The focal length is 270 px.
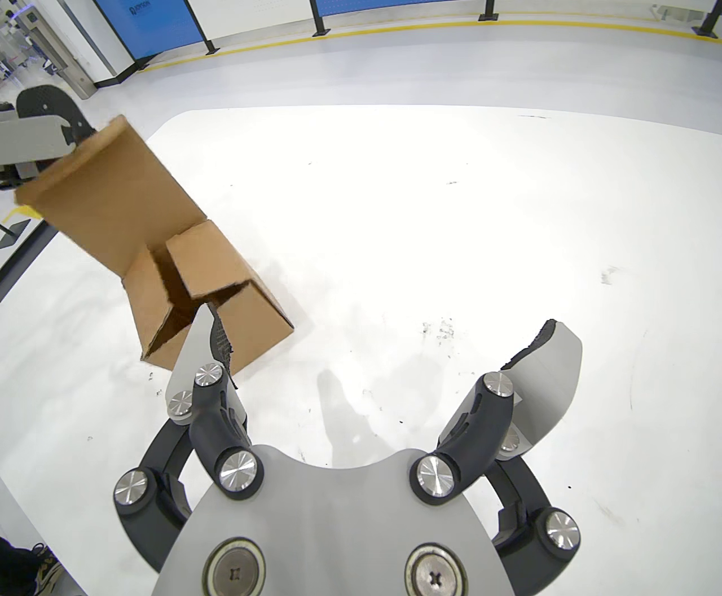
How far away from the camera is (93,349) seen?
0.29 metres

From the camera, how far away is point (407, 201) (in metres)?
0.28

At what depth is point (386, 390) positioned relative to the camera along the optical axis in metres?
0.20

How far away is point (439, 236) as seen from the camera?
0.814 ft

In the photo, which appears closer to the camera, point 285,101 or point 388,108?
point 388,108

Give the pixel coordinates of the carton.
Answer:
(225,292)

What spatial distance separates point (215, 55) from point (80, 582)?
391.4 cm

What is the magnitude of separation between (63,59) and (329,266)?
4522mm

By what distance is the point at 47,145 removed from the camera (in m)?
0.18

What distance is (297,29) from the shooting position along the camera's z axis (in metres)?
2.38

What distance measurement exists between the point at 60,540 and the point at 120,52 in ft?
14.96

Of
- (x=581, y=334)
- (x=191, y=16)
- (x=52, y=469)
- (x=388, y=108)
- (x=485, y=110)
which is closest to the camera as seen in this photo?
(x=581, y=334)

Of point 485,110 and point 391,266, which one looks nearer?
point 391,266

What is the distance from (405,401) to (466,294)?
9.8 cm

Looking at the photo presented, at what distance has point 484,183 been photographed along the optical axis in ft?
0.87

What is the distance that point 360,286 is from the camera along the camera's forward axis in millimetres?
244

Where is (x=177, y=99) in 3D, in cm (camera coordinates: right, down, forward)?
(-135.2, -173.2, 225.4)

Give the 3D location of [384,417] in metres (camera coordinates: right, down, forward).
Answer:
(0.033, 0.084, 0.190)
